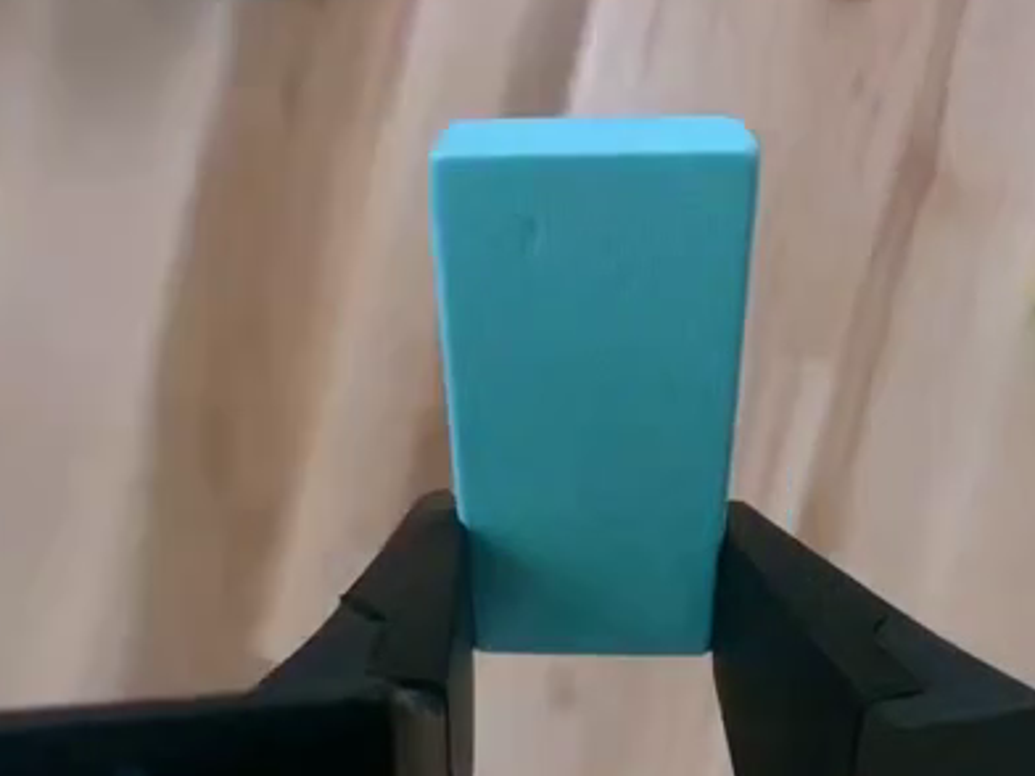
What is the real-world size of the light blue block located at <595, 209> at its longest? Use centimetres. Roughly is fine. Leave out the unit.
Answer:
6
